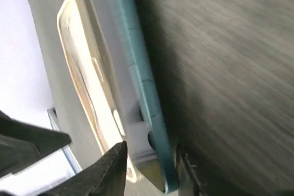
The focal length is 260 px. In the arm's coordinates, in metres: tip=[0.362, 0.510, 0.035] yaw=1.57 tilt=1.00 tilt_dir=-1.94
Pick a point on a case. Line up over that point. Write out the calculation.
Case: at (86, 78)
Spot straight below the gripper: (151, 149)
Error right in the picture ≈ -0.121 m
Error up in the picture ≈ -0.002 m
Picture right, in the arm's axes = (cos(yaw), sin(yaw)) = (cos(1.57), sin(1.57)) = (0.001, 1.000)
Picture up, in the arm's axes = (-sin(yaw), cos(yaw)) = (-1.000, 0.001)
Move = error right × picture right + error up × picture up = -0.121 × (0.001, 1.000) + (-0.002) × (-1.000, 0.001) = (0.002, -0.121) m
Goal = tip + move = (0.362, 0.510) + (0.002, -0.121) = (0.364, 0.389) m
Distance to move = √(0.002² + (-0.121)²) = 0.121 m
Already lined up (within 0.02 m)? 0.121 ≥ 0.02, so no
